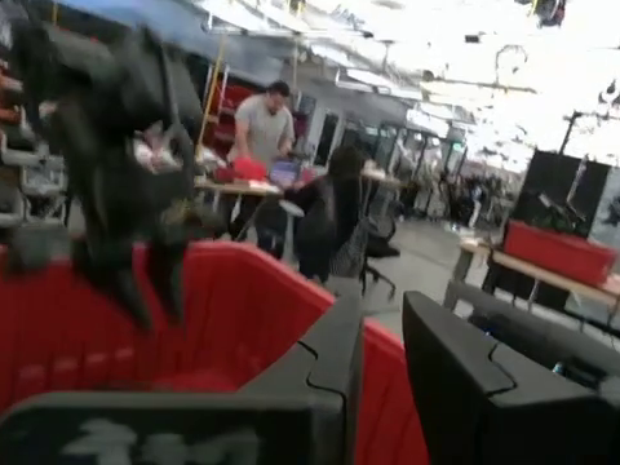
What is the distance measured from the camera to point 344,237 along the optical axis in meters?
2.88

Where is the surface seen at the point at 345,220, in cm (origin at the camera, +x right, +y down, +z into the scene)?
(25.0, -8.4, 287.0)

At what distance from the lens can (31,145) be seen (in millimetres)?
1989

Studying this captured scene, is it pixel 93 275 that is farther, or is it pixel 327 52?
pixel 327 52

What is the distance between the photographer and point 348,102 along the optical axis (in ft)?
18.46

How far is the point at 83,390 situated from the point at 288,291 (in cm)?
27.6

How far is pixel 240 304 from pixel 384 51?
5520 mm

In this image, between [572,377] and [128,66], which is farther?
[572,377]

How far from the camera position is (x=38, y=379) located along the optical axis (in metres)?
0.49

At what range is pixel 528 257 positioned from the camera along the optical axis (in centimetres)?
241.8

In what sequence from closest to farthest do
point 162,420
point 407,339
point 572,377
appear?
point 162,420, point 407,339, point 572,377

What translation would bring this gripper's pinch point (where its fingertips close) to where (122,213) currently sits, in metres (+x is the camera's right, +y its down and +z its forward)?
(-0.171, -0.034, 0.245)

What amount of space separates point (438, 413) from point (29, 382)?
0.54 m

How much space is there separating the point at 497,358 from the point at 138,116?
13.50 inches

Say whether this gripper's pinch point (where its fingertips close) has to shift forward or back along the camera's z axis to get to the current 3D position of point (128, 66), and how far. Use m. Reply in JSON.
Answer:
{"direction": "forward", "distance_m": 0.218}

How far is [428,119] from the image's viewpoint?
5.41 m

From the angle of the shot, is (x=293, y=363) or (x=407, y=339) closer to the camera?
(x=293, y=363)

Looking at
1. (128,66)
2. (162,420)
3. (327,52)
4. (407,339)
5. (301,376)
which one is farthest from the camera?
(327,52)

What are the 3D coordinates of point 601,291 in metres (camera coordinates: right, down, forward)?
(1.600, 0.323, 2.165)

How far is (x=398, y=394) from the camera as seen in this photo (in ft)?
1.41

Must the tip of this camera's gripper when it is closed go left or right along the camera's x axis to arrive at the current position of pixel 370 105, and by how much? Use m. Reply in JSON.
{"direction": "right", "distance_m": 0.797}

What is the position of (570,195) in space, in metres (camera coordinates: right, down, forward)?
(1.991, -0.282, 3.042)

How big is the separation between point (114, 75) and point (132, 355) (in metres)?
0.37

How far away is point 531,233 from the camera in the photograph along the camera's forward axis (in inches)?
95.48

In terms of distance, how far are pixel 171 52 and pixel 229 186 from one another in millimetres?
2473

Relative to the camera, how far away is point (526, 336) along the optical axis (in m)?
2.29

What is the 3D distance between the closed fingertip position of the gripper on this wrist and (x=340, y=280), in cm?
289.5
